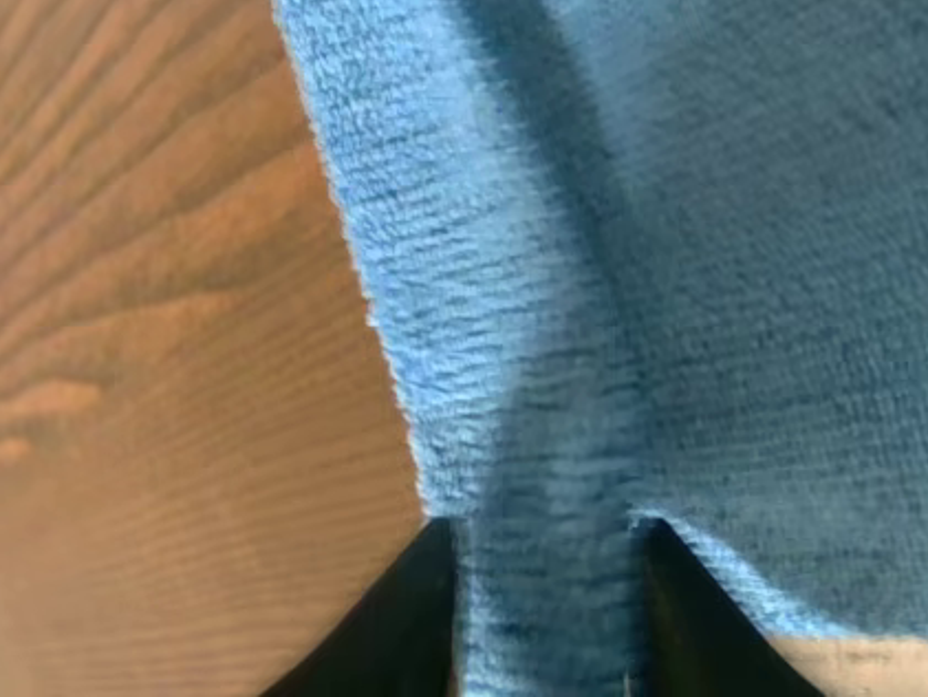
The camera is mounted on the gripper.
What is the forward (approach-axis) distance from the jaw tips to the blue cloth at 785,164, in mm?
About 15 millimeters.
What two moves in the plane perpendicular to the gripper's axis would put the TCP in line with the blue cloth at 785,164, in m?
0.030 meters to the right, 0.049 meters up.
